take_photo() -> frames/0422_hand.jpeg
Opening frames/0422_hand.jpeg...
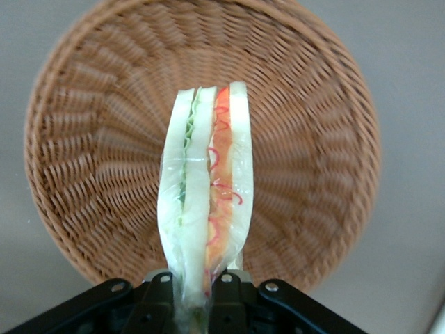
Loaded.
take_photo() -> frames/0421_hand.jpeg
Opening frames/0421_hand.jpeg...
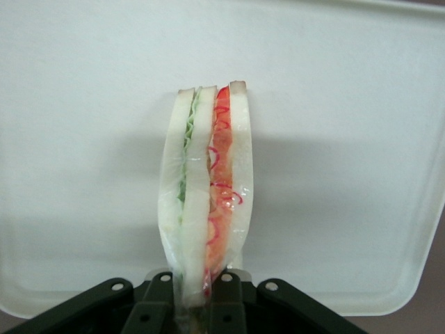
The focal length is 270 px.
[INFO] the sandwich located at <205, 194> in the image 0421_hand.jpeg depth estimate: 12.5 cm
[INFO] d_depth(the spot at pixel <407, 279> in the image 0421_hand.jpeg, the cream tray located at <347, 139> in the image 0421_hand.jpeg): 4.3 cm
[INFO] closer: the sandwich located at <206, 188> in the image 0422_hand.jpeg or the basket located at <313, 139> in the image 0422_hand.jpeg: the sandwich
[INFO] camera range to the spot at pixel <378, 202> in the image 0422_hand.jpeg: 28.0 cm
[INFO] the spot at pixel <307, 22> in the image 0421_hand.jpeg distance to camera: 19.0 cm
